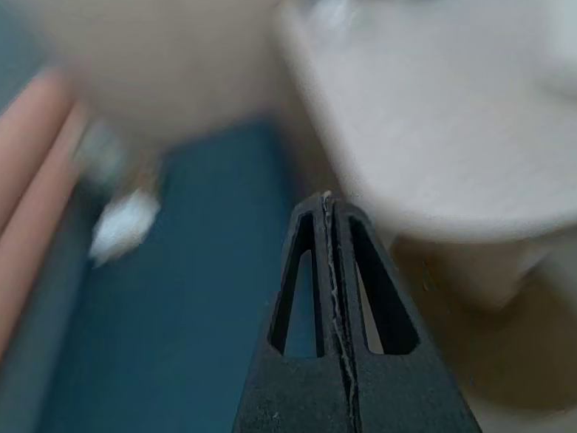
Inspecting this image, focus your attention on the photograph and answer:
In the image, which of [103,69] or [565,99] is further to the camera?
[103,69]

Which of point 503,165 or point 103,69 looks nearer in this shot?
point 503,165

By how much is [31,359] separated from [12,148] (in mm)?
405

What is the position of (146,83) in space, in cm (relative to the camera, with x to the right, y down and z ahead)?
(-43.7, -40.8, 149.1)

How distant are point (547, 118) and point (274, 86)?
3.700 feet

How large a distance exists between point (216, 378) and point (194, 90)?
3.457ft

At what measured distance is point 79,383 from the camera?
0.80 metres

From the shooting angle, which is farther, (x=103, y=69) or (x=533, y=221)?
(x=103, y=69)

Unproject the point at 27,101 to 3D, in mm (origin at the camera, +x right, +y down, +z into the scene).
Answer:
(-573, -252, 1054)

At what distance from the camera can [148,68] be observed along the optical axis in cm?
146.7

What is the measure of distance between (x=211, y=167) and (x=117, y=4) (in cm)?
53.0

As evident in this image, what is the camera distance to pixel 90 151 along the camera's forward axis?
3.850 feet

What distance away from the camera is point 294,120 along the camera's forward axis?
5.422 ft

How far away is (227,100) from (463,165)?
116.7 centimetres

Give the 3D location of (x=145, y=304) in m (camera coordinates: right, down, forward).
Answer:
(-0.277, 0.169, 0.922)

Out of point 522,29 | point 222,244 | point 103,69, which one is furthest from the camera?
point 103,69

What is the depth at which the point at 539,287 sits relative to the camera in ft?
3.89

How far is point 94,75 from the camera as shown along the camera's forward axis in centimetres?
143.9

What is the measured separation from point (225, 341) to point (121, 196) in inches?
23.68

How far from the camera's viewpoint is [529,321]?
44.01 inches

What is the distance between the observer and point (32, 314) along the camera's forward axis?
853mm

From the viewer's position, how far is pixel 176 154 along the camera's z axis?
4.790ft

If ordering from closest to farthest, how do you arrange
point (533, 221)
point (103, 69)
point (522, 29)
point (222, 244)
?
point (533, 221) → point (522, 29) → point (222, 244) → point (103, 69)
